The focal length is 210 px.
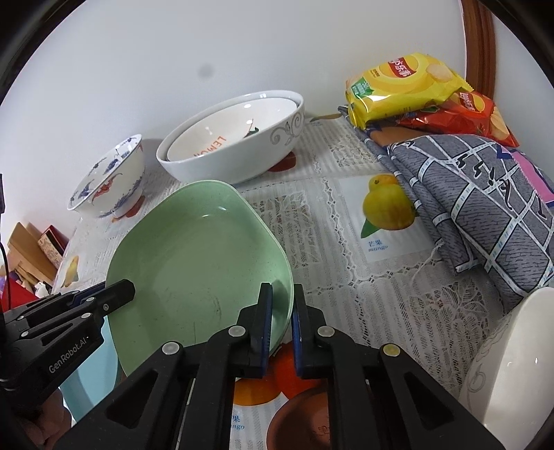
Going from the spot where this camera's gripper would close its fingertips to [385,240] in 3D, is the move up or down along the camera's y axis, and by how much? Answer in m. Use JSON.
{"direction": "up", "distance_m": 0.033}

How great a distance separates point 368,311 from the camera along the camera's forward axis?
131mm

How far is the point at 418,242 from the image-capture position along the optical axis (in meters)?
0.151

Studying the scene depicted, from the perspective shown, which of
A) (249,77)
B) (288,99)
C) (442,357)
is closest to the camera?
(442,357)

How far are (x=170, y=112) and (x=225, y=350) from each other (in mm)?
388

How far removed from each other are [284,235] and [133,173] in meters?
0.250

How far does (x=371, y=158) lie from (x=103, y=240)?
41.3 centimetres

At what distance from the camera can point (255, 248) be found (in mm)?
145

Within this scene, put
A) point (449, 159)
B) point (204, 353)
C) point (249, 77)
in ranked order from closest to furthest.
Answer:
point (204, 353), point (449, 159), point (249, 77)

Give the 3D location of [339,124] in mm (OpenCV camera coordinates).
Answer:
(91, -176, 295)

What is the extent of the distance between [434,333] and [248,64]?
40.4 centimetres

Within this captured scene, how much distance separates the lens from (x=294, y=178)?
230mm

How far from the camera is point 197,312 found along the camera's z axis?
13.6cm

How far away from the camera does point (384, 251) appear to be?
0.155m

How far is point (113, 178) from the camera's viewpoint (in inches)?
8.40

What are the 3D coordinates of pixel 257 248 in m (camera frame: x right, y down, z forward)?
(-0.017, 0.009, 0.144)

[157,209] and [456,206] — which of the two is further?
[157,209]

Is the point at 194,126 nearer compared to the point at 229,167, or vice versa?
the point at 229,167

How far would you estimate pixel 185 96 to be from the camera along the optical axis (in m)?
0.278

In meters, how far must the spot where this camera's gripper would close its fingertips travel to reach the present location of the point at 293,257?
0.046

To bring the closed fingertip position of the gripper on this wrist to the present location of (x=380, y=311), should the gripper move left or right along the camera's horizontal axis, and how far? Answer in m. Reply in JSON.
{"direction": "right", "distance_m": 0.066}

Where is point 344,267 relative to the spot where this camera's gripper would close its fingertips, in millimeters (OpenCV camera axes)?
(46, -13, 27)

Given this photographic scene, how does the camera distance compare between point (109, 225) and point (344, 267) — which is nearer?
point (344, 267)

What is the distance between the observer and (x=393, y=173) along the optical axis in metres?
0.189

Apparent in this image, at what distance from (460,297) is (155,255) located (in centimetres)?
25.1

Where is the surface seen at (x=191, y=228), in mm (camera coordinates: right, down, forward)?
(-77, -6, 171)
